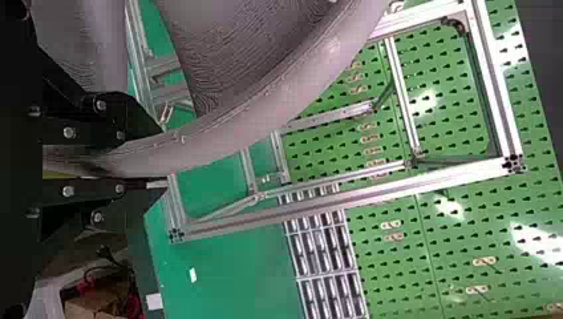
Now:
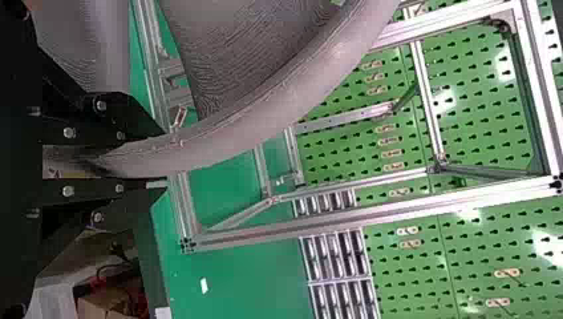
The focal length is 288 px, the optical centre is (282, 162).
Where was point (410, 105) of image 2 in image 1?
[390, 104]
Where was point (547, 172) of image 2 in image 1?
[500, 155]
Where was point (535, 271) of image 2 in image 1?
[510, 258]
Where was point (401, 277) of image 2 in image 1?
[386, 269]
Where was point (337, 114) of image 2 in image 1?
[321, 114]
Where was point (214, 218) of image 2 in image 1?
[203, 211]
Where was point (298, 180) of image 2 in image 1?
[283, 178]
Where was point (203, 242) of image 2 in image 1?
[193, 231]
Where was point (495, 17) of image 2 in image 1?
[451, 17]
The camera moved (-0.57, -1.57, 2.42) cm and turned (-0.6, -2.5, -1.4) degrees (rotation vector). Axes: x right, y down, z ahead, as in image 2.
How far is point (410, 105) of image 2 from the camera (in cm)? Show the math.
In image 1: (390, 104)
Lens distortion: small
With the camera's turn undone = (390, 104) rotated by (0.6, 2.5, 1.4) degrees = (406, 103)
Disparity in x = 406 - 410 = -4 px, too small to triangulate
Estimated depth ~ 107.8 cm
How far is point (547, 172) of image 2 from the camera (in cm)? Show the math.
In image 1: (500, 155)
Lens distortion: small
With the camera's turn undone = (500, 155) rotated by (0.6, 2.5, 1.4) degrees = (521, 157)
Disparity in x = 521 - 547 = -26 px
Pixels from centre = 521 - 282 = 239 px
Depth = (focal length * move right - pixels from centre * move ahead) / disparity = (288 * (-0.57) - 239 * 2.42) / (-26) = (-164.16 - 578.38) / (-26) = -742.54 / (-26) = 28.6 cm
